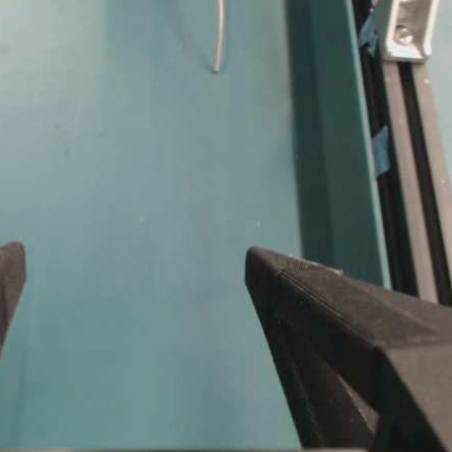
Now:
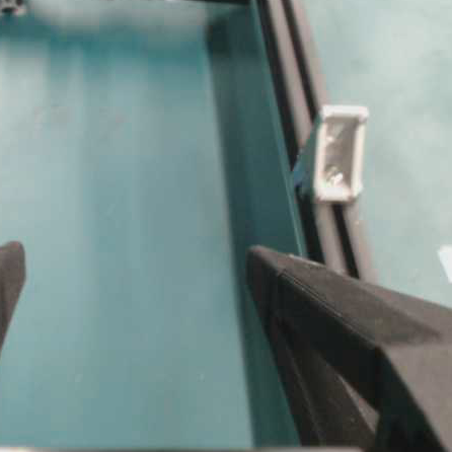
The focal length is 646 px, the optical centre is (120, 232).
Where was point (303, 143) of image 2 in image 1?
[374, 3]
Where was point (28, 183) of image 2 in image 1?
[91, 34]
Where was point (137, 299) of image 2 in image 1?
[197, 152]
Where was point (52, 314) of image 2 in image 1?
[115, 163]
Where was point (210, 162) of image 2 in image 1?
[274, 19]
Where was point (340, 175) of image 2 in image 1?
[409, 37]
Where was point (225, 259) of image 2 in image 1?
[284, 118]
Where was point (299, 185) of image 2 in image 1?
[366, 45]
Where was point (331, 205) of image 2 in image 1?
[400, 63]
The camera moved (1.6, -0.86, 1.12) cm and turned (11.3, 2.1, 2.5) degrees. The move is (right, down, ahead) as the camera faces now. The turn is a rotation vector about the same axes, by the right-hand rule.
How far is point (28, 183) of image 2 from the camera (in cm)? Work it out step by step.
Same point in image 1: (91, 34)
Lens distortion: small
With the camera's turn undone = (91, 34) rotated by (-11.3, -2.1, -2.5) degrees = (63, 169)
Parallax in x = 63 − 28 = 35 px
Pixels from centre = 63 − 120 = -57 px
Depth = (focal length × move right − pixels from centre × move ahead) ÷ parallax = (646 × 1.6 − (-57) × 1.12) ÷ 35 = (1033.6 − (-63.84)) ÷ 35 = 1097.44 ÷ 35 = 31.4 cm
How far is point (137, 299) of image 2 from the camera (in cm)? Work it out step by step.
Same point in image 1: (197, 152)
Lens distortion: small
With the camera's turn undone = (197, 152) rotated by (-11.3, -2.1, -2.5) degrees = (172, 277)
Parallax in x = 172 − 137 = 35 px
Pixels from centre = 172 − 120 = 52 px
Depth = (focal length × move right − pixels from centre × move ahead) ÷ parallax = (646 × 1.6 − 52 × 1.12) ÷ 35 = (1033.6 − 58.24) ÷ 35 = 975.36 ÷ 35 = 27.9 cm
